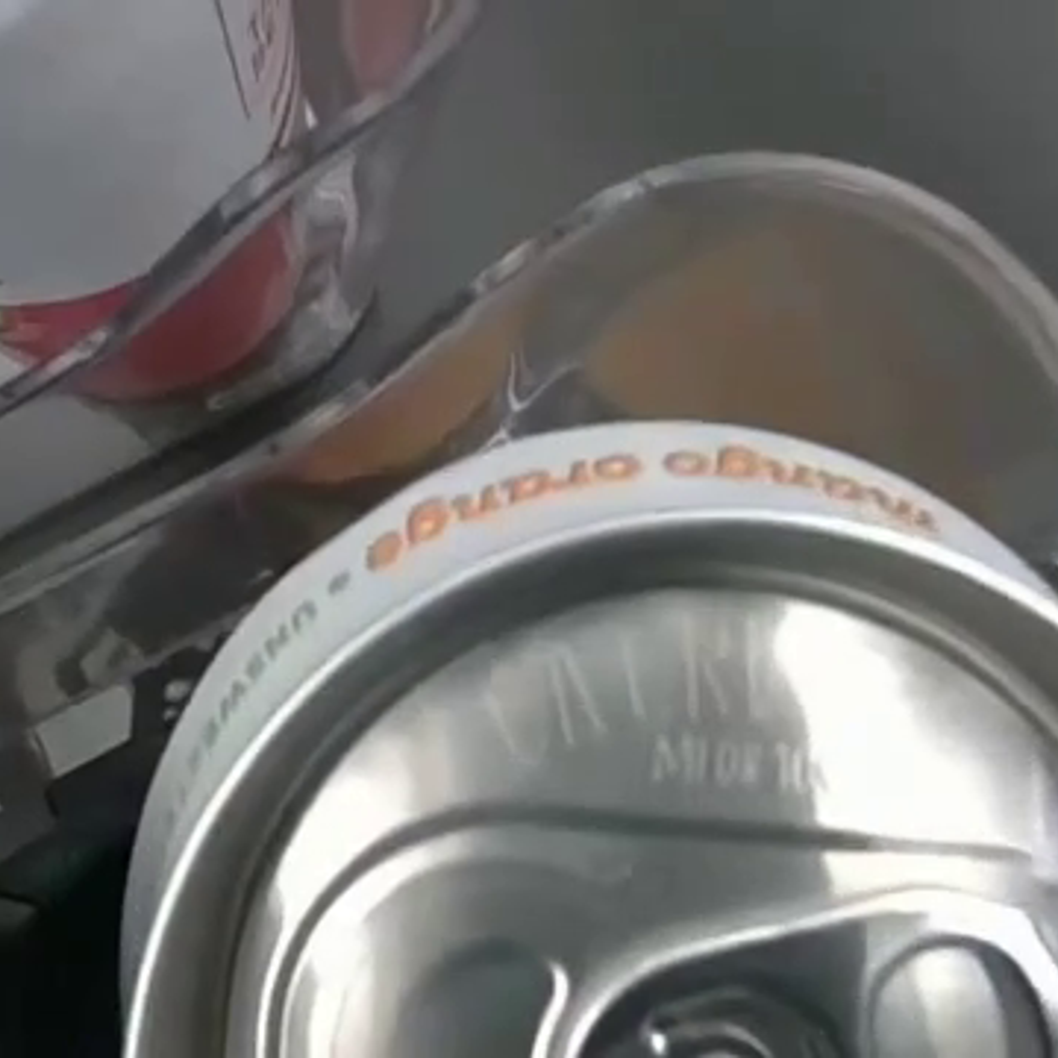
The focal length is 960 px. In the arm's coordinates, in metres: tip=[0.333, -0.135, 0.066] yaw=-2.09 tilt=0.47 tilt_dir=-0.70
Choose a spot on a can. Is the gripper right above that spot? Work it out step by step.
Can: at (671, 765)
Where the gripper would land: (586, 694)
Error right in the image ≈ -0.005 m, ignoring height (the point only appears right of the landing spot because of the viewpoint)
Error up in the image ≈ -0.001 m
Image right, in the arm's axes = (cos(yaw), sin(yaw)) = (cos(-2.09), sin(-2.09)) = (-0.496, -0.868)
Image up, in the arm's axes = (-sin(yaw), cos(yaw)) = (0.868, -0.496)
Move = error right · image right + error up · image up = -0.005 · (-0.496, -0.868) + (-0.001) · (0.868, -0.496) = (0.002, 0.005) m
Goal = tip + move = (0.333, -0.135) + (0.002, 0.005) = (0.335, -0.130) m
Distance to move = √(0.002² + 0.005²) = 0.005 m
Lined up (within 0.02 m)? 0.005 < 0.02, so yes
